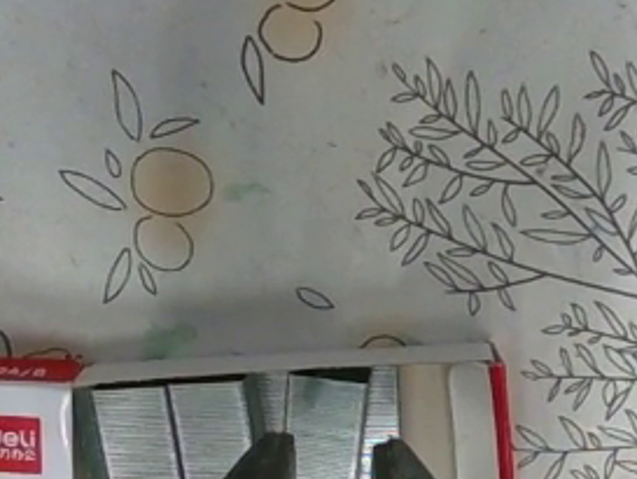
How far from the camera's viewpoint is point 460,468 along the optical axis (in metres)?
0.157

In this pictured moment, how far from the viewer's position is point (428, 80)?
0.147 metres

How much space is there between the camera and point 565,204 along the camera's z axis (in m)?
0.149

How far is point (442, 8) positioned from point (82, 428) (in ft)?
0.278

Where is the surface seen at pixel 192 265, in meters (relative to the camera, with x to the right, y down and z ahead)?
(-0.020, 0.004, 0.160)

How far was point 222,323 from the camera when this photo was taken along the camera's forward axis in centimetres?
16.2

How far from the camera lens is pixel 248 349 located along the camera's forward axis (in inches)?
6.42

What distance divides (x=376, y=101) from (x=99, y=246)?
0.050 metres

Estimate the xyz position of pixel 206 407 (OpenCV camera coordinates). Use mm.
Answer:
(-18, 27, 157)

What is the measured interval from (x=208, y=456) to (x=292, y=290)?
30mm

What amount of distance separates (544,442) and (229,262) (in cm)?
5.8

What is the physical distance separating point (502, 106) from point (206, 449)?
70 millimetres

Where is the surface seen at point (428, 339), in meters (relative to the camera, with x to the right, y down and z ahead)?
(0.017, 0.016, 0.159)

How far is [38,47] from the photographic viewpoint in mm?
154

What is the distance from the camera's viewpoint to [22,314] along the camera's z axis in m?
0.166

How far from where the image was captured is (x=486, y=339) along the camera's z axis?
15.7 centimetres

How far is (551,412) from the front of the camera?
15.9cm

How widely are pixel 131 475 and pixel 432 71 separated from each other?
7.9 cm
